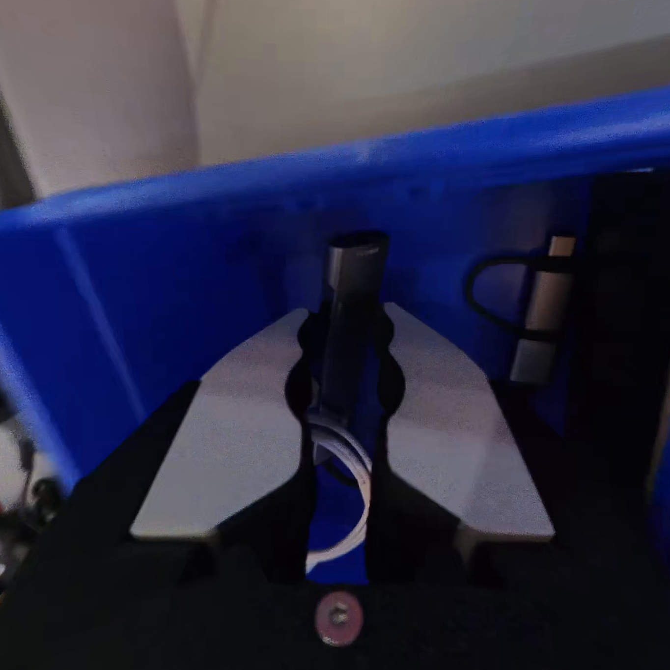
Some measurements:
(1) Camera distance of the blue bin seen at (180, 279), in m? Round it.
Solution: 0.14 m
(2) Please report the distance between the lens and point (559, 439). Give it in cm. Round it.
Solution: 8 cm
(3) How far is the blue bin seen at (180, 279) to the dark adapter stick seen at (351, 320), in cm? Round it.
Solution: 6 cm
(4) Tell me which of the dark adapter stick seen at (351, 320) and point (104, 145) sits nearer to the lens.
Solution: The dark adapter stick seen at (351, 320)
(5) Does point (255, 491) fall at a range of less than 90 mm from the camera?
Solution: Yes
